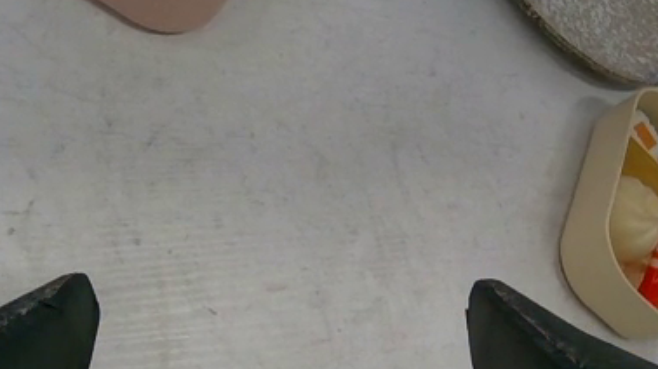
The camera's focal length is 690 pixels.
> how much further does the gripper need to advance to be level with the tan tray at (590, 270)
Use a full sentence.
Ignoring sideways offset, the tan tray at (590, 270) is ahead of the fingertips along the gripper's pointing direction by 162 mm.
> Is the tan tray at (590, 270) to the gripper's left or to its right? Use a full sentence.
Relative to my fingers, the tan tray at (590, 270) is on my right.
